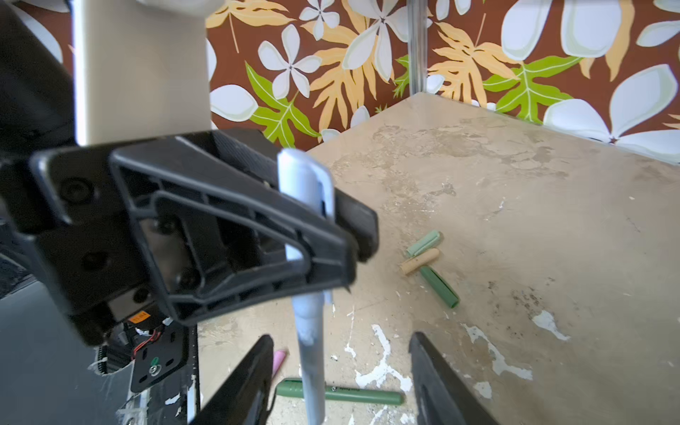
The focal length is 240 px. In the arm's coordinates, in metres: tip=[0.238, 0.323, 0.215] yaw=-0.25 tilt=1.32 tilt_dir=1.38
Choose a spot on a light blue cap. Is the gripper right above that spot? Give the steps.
Light blue cap: pixel (299, 184)
Going straight down, the gripper lands at: (336, 347)
Gap right in the picture ≈ 0.002 m
Gap up in the picture ≈ 0.023 m
Picture right, in the arm's axes = (cos(yaw), sin(yaw)) = (cos(-0.25), sin(-0.25)) = (0.969, -0.247)
Picture up, in the arm's axes = (-sin(yaw), cos(yaw)) = (0.247, 0.969)
Move = gap right · picture right + gap up · picture up = 0.002 · (0.969, -0.247) + 0.023 · (0.247, 0.969) = (0.008, 0.022) m
Goal = tip + move = (0.238, 0.323) + (0.008, 0.022) = (0.246, 0.345) m
Length of the move = √(0.008² + 0.022²) = 0.023 m
Lined up (within 0.02 m)? 0.023 ≥ 0.02, so no
